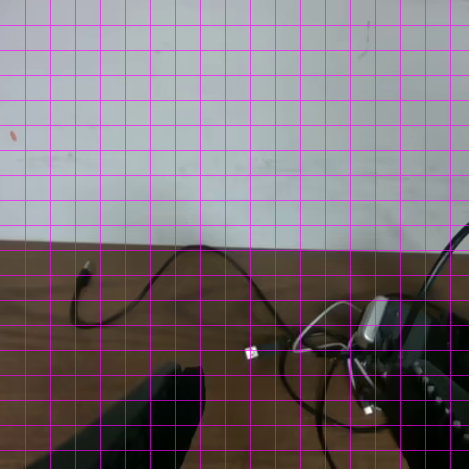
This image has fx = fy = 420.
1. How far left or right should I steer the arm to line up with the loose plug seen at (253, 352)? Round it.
Left: 2 in.
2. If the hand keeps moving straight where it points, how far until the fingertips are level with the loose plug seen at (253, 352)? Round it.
About 12 in.
